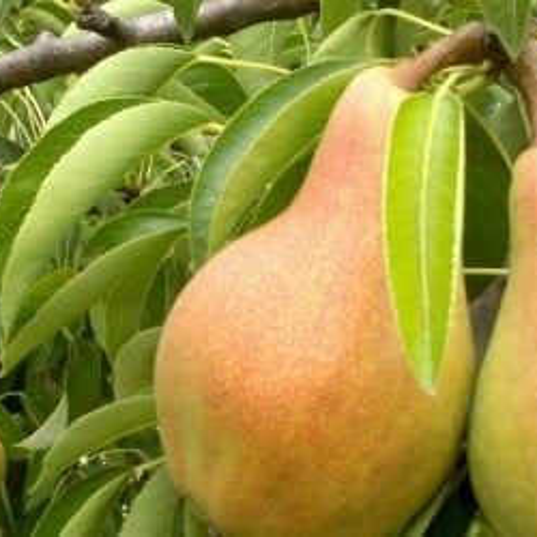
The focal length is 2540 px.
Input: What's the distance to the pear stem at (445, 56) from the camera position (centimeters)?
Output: 59.8
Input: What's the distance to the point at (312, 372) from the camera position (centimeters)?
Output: 53.1
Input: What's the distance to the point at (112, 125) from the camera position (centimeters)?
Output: 65.8
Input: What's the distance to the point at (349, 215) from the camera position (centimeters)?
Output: 56.2
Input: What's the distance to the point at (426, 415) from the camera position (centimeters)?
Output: 53.7
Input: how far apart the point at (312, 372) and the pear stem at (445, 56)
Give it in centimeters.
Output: 10.4
